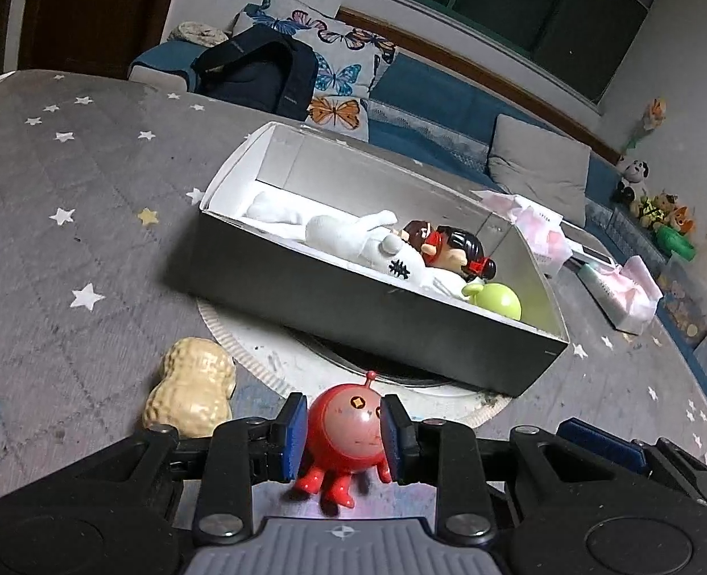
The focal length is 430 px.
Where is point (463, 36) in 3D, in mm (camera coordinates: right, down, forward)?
(680, -1547, 2215)

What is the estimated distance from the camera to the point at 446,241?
390 millimetres

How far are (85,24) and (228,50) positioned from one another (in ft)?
4.820

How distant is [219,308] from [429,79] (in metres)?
1.898

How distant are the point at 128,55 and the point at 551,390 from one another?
244.4cm

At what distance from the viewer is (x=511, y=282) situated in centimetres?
41.3

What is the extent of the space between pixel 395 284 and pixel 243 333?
109 mm

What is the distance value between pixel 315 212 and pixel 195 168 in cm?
13.8

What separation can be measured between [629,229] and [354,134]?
66.78 inches

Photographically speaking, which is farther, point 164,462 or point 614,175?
point 614,175

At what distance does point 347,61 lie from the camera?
1.548 meters

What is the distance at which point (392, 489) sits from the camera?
235 mm

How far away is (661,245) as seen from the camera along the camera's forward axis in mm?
1881

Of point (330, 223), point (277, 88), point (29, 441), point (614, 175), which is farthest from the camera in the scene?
point (614, 175)

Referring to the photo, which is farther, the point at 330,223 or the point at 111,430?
the point at 330,223

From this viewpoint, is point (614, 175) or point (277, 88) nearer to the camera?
point (277, 88)

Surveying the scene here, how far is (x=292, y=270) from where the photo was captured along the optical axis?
26.3cm

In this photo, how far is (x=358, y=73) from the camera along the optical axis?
158.6cm

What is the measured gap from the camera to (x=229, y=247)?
25.8 centimetres

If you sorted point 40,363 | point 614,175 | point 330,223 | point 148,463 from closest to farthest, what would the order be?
point 148,463 → point 40,363 → point 330,223 → point 614,175

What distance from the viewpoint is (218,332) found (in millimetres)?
273

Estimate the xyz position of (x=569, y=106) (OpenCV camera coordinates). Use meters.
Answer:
(1.549, -1.303, 2.548)

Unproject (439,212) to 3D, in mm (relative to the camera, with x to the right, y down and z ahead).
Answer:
(92, -81, 444)
